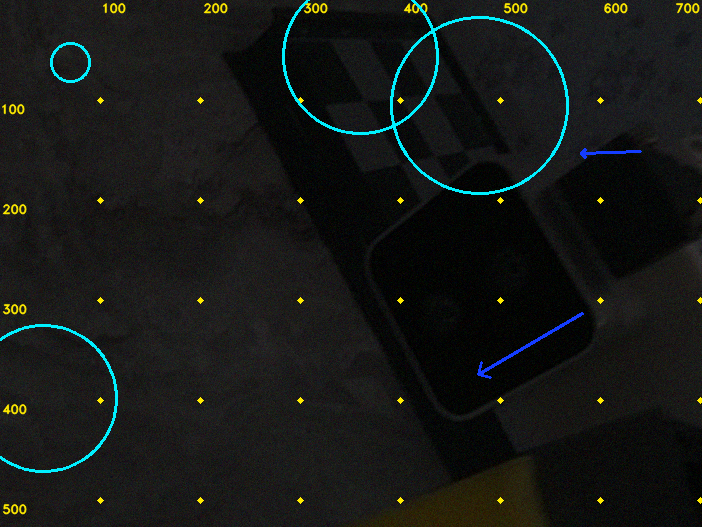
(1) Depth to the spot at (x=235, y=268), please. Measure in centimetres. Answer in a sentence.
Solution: It's 42.5 cm away.
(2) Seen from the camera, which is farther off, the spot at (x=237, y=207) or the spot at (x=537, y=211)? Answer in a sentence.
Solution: The spot at (x=237, y=207) is more distant.
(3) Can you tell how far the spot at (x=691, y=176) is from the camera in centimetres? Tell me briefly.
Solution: Close to 18.1 cm.
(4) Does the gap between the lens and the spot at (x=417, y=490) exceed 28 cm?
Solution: yes
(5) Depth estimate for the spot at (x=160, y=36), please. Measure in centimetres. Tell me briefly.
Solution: 46.8 cm.
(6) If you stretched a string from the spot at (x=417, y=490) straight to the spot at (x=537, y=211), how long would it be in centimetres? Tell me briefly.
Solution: Just about 29.9 cm.
